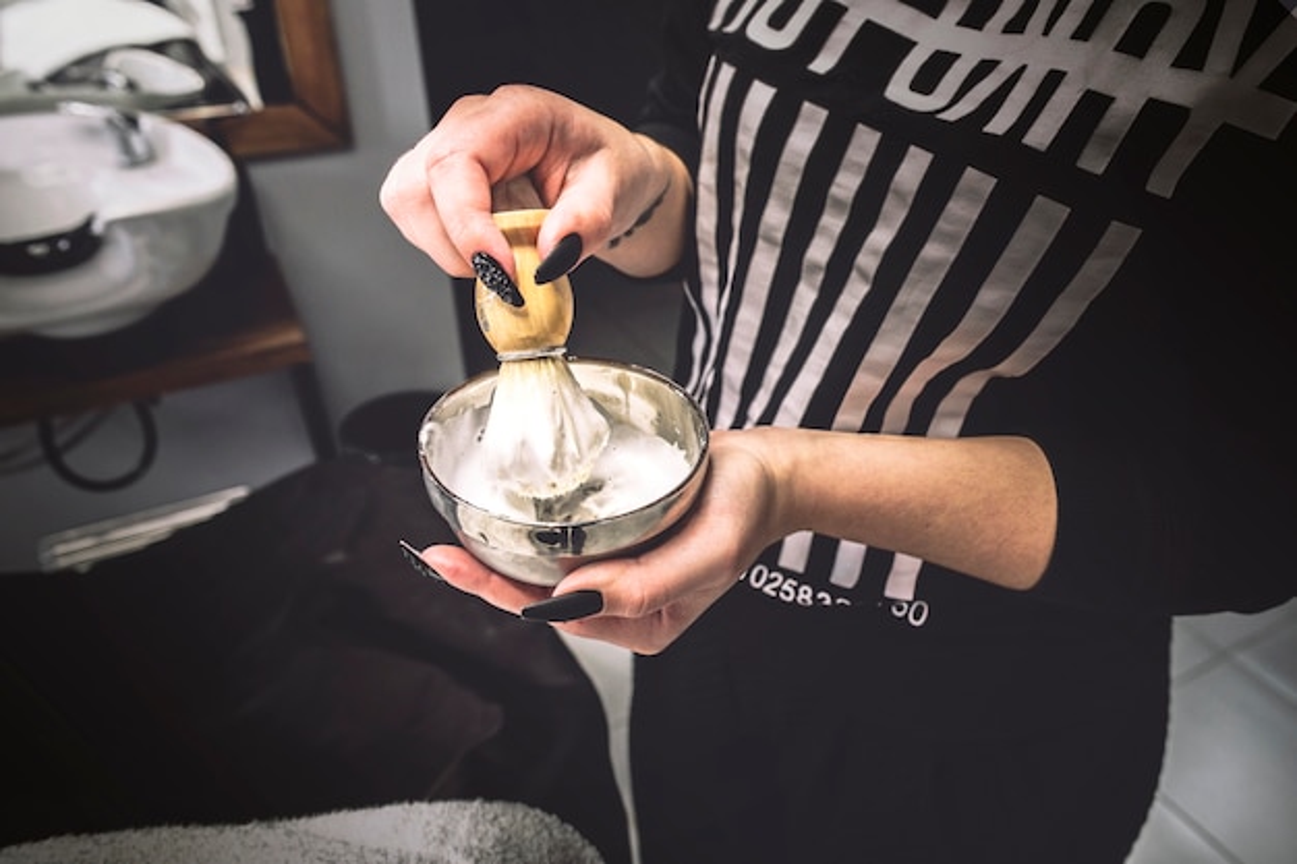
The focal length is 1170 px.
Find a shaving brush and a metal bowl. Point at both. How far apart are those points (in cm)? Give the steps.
Shaving brush: pixel (533, 376), depth ≈ 41.8 cm
Metal bowl: pixel (579, 535), depth ≈ 40.2 cm
Difference in the image plane ≈ 5.8 cm
Depth difference = 41.8 - 40.2 = 1.6 cm
Straight-line distance = sqrt(difference in the image plane^2 + depth difference^2) = sqrt(5.8^2 + 1.6^2) = 6.0 cm
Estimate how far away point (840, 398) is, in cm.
56.1
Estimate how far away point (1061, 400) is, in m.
0.520
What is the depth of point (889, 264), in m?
0.526
